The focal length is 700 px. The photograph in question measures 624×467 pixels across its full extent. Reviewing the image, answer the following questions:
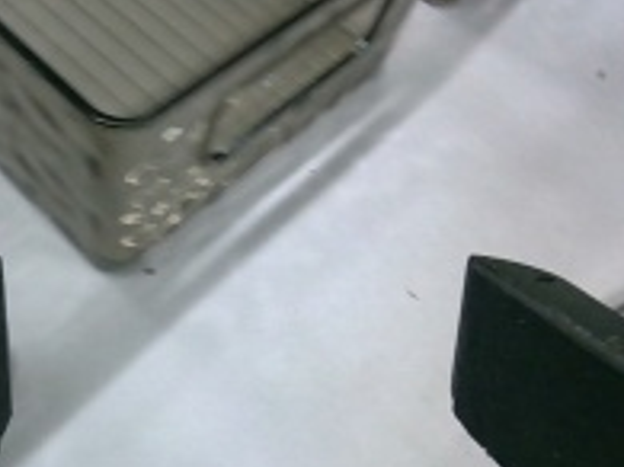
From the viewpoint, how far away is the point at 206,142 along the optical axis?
7.56 inches

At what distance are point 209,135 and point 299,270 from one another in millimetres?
64

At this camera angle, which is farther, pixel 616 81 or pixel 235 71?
pixel 616 81

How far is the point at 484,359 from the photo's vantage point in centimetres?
9.9

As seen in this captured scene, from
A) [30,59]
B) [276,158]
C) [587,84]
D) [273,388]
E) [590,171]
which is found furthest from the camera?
[587,84]

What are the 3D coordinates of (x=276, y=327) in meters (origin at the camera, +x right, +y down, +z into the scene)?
(-0.012, 0.030, 0.222)

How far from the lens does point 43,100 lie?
6.47 inches

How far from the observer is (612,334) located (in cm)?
8.3

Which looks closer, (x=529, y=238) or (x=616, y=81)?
(x=529, y=238)

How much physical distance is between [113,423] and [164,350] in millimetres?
27

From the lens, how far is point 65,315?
0.669ft

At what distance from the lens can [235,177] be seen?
23.6 centimetres

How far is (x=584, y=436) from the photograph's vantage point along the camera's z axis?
0.083 metres

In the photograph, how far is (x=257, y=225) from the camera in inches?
9.40

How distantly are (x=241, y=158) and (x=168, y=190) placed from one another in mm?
37

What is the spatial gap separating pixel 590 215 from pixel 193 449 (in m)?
0.173

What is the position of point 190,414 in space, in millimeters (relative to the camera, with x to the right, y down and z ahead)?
(-36, 53, 200)

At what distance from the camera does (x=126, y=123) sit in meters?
0.152

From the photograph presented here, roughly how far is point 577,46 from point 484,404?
267 millimetres

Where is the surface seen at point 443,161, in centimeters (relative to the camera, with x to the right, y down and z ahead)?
(4.7, -2.7, 27.5)

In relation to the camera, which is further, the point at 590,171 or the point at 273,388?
the point at 590,171

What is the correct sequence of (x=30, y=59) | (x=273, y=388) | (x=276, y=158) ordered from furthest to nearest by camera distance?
(x=276, y=158), (x=273, y=388), (x=30, y=59)

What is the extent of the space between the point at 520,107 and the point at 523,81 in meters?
0.014
